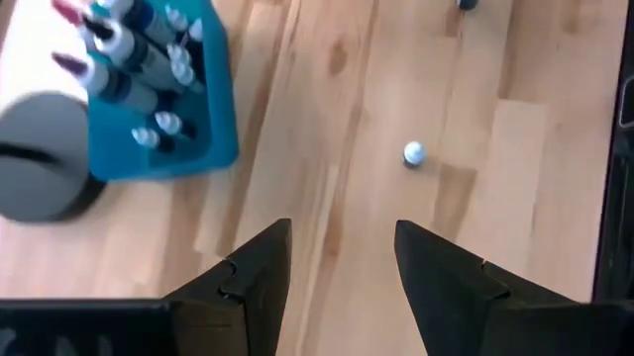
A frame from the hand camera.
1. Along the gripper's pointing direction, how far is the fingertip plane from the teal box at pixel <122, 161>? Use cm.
21
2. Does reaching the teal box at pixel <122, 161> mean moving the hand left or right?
left
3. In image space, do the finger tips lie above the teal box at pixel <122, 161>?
no
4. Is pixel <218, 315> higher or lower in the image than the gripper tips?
lower
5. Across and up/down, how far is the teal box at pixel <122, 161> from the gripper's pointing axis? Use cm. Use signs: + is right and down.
-21, 4
